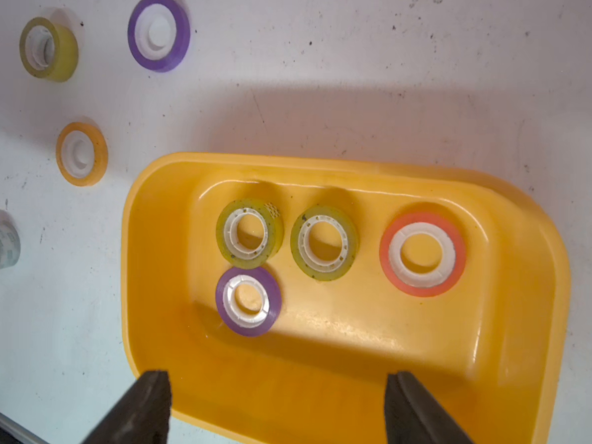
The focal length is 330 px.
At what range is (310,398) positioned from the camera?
0.233 m

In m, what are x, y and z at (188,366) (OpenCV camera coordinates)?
(-0.079, 0.098, 0.249)

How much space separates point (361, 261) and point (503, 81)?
0.453ft

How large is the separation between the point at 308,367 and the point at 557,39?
9.94 inches

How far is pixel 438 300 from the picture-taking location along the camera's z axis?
23.0 centimetres

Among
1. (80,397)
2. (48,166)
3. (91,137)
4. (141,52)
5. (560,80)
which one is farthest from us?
(80,397)

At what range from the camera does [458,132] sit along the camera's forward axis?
0.697ft

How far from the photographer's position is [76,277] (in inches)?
12.65

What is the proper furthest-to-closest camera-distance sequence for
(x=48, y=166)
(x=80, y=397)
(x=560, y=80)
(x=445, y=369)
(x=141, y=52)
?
(x=80, y=397), (x=48, y=166), (x=141, y=52), (x=445, y=369), (x=560, y=80)

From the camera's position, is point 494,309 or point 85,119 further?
point 85,119

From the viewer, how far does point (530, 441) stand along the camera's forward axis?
16.5 centimetres

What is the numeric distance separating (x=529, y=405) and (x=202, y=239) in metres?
0.228

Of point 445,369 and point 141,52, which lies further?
point 141,52

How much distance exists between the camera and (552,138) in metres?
0.199

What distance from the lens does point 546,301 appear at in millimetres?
163

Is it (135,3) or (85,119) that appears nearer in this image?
(135,3)

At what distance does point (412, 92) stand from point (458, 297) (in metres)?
0.129

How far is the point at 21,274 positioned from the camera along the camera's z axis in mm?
342

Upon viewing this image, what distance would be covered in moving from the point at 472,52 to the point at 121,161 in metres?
0.280

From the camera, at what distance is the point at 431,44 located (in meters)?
0.209

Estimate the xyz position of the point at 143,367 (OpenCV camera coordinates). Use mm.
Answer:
(-106, 93, 234)

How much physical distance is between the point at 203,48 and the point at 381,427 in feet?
0.906

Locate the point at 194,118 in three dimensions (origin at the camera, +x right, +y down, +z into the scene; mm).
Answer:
(-82, -78, 262)
